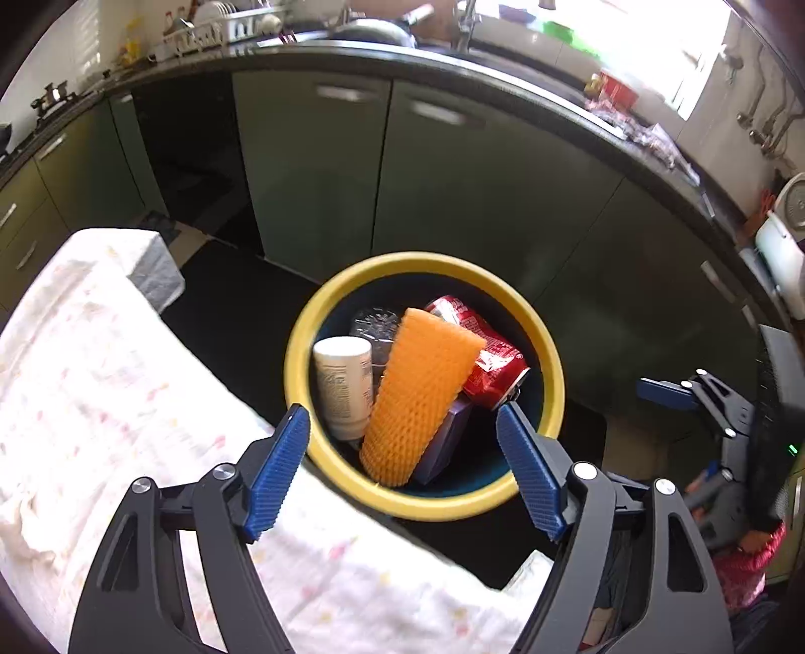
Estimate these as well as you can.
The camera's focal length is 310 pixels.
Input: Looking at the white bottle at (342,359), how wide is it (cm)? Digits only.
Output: 4.2
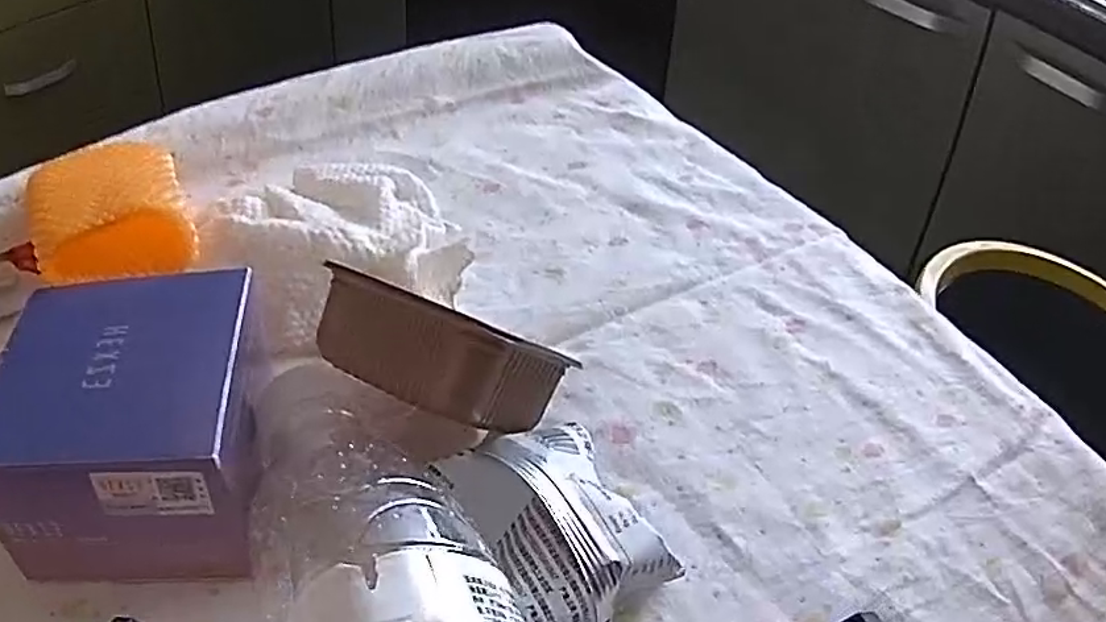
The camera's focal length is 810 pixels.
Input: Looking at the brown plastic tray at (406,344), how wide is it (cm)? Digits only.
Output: 2.8
